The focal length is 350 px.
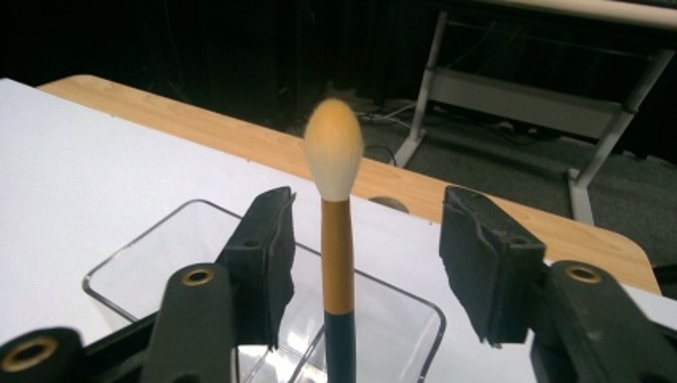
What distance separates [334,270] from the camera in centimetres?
12.9

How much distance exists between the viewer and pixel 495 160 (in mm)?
1690

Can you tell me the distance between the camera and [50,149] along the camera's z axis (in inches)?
14.22

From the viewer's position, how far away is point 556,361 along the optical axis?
0.203ft

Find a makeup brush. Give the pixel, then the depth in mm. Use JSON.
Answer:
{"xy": [336, 240], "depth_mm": 126}

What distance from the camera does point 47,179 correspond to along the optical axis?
0.324 meters

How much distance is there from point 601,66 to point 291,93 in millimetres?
1275

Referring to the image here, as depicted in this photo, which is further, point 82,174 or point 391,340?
point 82,174

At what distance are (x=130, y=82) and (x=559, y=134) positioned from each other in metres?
2.087

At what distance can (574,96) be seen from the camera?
138.9 centimetres

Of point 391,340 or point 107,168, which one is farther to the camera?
point 107,168

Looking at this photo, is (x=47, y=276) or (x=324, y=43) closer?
(x=47, y=276)

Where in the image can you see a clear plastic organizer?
[162, 264]

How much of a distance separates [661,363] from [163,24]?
5.137 ft

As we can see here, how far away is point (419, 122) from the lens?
64.04 inches

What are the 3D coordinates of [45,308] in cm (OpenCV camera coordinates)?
(-19.2, 7.7, 22.7)

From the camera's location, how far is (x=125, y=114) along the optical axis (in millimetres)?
470

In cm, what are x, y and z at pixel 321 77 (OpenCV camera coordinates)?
(-8.6, -61.0, 185.9)

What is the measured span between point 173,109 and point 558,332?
52.8cm
